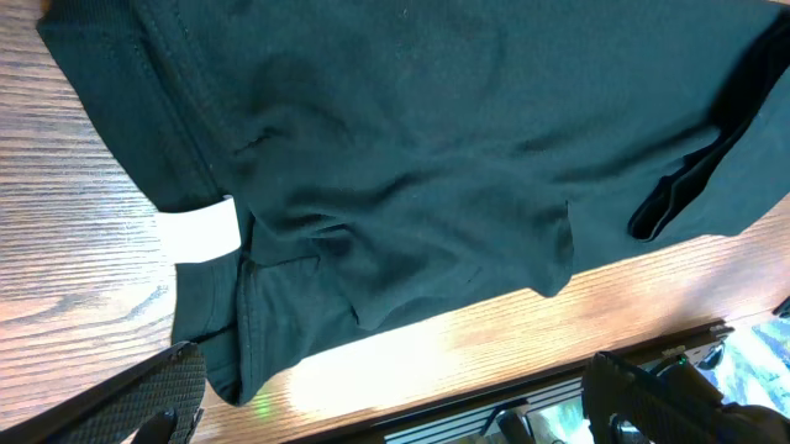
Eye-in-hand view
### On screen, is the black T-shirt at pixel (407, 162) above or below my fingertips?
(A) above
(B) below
(A) above

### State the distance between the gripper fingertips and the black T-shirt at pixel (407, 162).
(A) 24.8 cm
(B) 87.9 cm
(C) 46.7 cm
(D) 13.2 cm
(D) 13.2 cm

